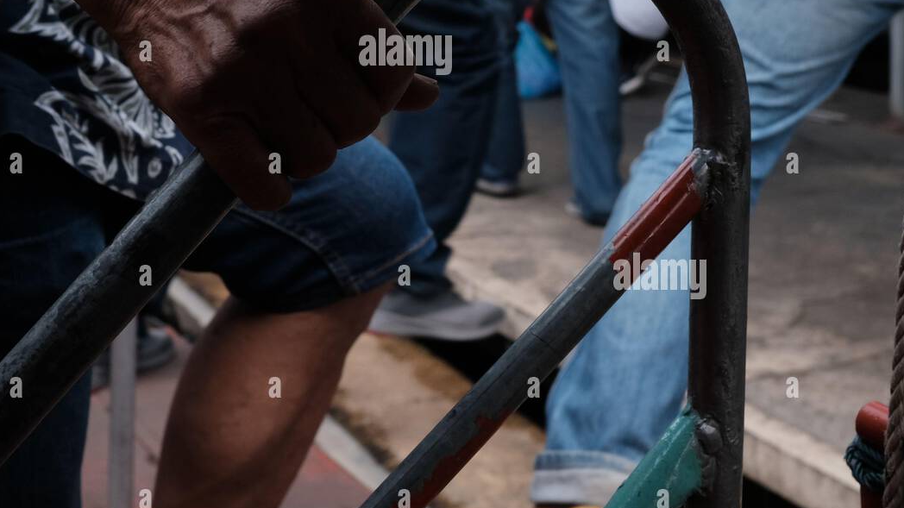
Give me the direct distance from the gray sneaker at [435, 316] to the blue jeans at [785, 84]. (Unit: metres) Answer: 1.30 metres
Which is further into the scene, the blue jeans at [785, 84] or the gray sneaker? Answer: the gray sneaker
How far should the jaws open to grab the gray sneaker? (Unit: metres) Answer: 0.09 metres
